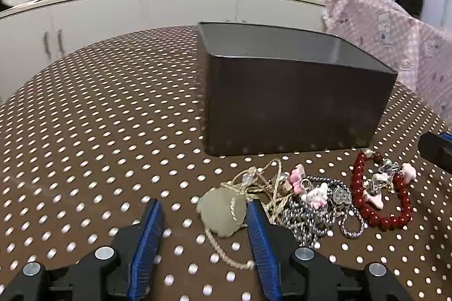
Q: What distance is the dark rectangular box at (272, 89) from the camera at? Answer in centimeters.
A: About 13.9 centimeters
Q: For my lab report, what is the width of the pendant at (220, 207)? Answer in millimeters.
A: About 26 millimeters
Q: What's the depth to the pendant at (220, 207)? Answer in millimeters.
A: About 126 millimeters
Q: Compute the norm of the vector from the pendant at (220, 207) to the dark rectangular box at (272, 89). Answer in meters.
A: About 0.072 meters
